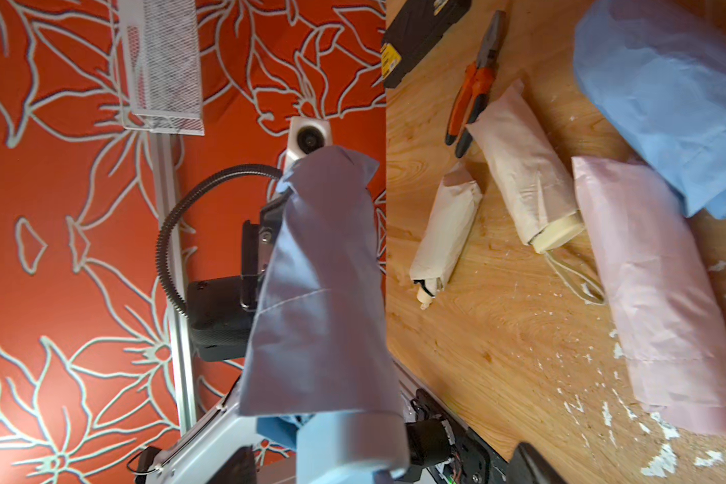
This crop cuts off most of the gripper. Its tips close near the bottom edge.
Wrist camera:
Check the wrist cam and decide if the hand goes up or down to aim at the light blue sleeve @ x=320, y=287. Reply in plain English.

Should be up.

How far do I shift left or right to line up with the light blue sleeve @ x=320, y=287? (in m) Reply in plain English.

0.028 m to the left or so.

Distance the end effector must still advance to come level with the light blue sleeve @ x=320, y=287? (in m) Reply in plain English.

Roughly 0.060 m.

